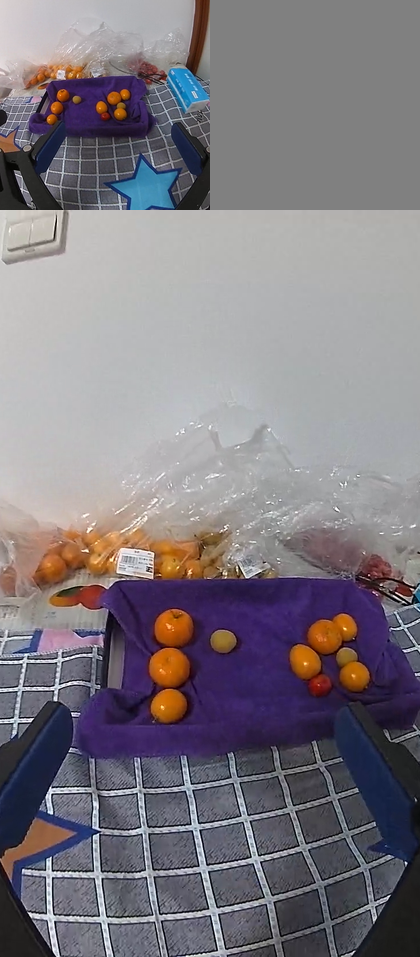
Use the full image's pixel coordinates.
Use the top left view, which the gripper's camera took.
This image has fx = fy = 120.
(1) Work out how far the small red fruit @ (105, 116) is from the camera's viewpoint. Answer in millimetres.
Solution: About 331 millimetres.
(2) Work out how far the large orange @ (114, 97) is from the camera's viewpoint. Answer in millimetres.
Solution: About 366 millimetres.
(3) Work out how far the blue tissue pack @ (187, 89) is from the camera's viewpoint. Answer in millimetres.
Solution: About 331 millimetres.
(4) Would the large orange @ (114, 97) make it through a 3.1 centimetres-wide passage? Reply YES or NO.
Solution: NO.
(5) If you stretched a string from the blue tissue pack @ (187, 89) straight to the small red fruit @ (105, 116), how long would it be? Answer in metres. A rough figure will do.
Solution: About 0.25 metres.
